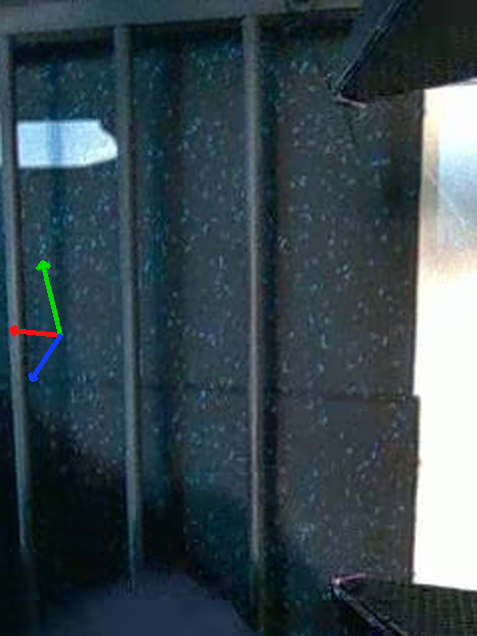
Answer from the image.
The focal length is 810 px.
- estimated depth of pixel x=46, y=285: 82.8 centimetres
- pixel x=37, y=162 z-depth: 82.5 centimetres
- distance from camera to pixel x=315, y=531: 73.6 centimetres
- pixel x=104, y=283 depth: 80.1 centimetres
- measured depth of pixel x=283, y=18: 62.9 centimetres
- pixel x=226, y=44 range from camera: 73.8 centimetres
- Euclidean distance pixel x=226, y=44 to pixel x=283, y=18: 11.9 centimetres
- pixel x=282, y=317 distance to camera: 73.7 centimetres
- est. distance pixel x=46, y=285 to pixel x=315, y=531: 36.3 centimetres
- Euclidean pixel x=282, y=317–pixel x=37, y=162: 29.7 centimetres
